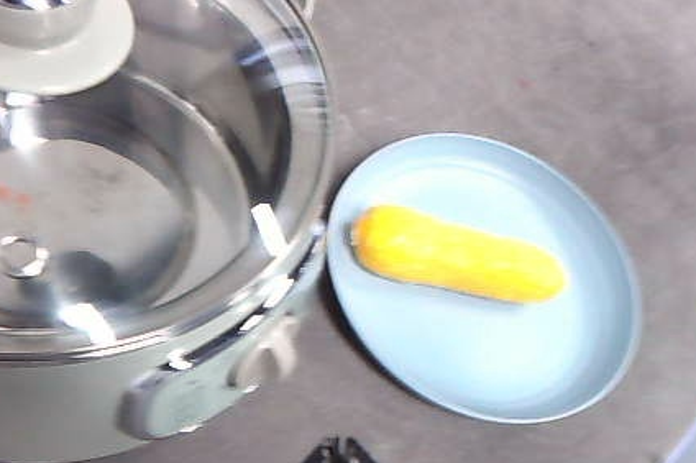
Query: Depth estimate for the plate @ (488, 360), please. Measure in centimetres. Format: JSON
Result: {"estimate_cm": 44.8}
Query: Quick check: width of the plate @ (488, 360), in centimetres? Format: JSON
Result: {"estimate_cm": 20.2}
